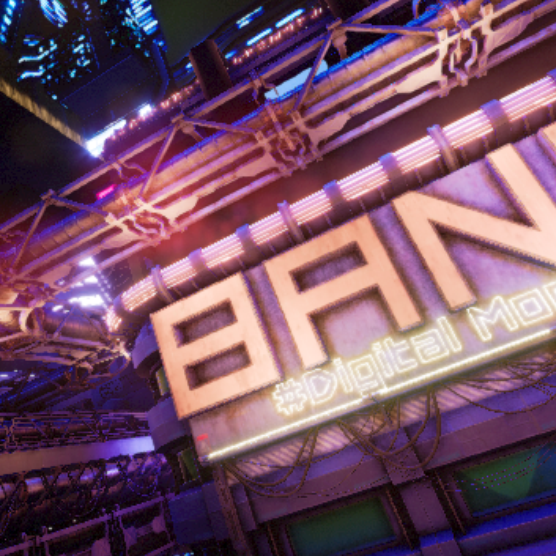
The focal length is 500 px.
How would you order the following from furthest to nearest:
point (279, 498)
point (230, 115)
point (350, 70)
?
point (230, 115), point (279, 498), point (350, 70)

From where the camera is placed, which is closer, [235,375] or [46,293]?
[235,375]

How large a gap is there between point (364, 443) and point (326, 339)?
3036 mm

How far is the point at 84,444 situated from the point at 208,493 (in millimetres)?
7667

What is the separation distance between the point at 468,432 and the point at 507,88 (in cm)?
1247

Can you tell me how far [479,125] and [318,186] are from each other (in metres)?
6.93

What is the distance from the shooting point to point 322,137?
1461 centimetres

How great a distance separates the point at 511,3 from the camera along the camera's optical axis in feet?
40.4

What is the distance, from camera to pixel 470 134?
15.3 meters

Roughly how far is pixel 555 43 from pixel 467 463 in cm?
1499

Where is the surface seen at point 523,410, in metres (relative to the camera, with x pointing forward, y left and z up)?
(13.85, -5.88, -3.15)

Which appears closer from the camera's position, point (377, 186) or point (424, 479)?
point (424, 479)

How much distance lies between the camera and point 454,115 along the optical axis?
64.7 ft

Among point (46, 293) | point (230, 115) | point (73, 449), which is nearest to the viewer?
point (46, 293)

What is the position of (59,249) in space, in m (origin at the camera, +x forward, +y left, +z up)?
(14.82, 6.85, 0.90)

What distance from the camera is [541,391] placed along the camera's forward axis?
14.3 meters

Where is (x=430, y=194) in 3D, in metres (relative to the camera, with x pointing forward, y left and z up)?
(14.93, -4.20, 2.45)

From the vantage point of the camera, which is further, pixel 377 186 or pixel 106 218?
pixel 377 186

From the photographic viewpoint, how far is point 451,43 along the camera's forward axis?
44.9 ft

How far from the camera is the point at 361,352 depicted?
1461 centimetres

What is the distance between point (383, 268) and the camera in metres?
14.2

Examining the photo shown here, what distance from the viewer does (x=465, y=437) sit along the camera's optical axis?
1453 cm

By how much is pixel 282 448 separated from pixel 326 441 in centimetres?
132
